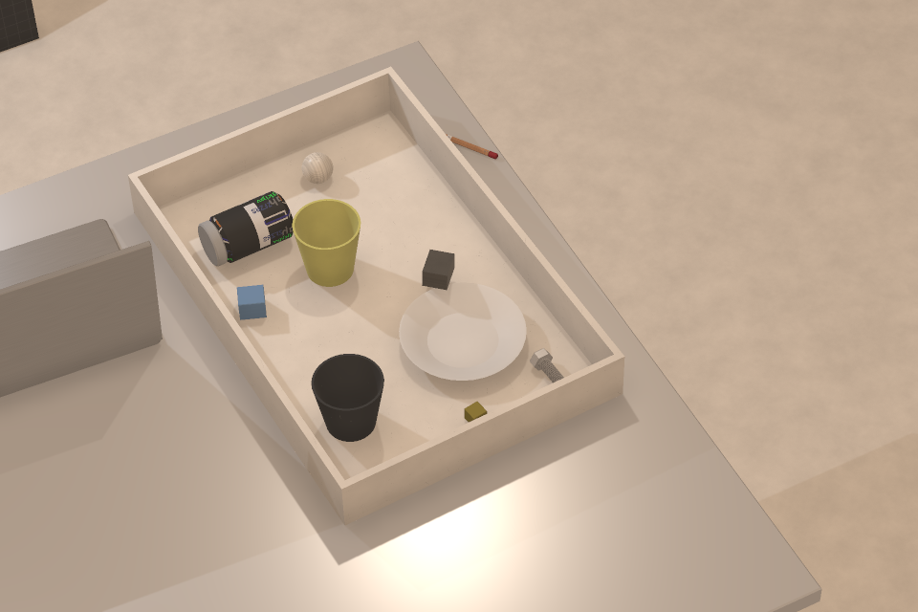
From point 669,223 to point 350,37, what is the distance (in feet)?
2.376

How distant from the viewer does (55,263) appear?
3.354 metres

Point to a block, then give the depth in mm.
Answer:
(251, 302), 3276 mm

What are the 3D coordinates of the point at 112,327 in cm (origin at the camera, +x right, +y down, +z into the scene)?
(-43.8, 2.7, 320.2)

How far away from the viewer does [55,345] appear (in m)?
3.183

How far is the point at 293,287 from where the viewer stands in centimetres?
333.2

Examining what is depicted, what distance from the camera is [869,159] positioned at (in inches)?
173.17

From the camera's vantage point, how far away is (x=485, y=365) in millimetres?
3231

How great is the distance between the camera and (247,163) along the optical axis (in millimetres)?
3461

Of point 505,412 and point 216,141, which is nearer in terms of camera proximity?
point 505,412

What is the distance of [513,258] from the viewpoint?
3.338m

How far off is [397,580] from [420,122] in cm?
71.4

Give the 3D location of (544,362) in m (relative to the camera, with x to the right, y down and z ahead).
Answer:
(0.109, 0.072, 3.218)

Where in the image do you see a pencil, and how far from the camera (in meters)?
(473, 147), 3.486 meters

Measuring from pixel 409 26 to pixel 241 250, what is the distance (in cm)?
139.2

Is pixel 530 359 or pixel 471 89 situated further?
pixel 471 89

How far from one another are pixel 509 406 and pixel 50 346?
58.3cm

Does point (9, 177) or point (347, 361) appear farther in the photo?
point (9, 177)

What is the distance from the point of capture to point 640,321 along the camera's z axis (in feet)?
13.678
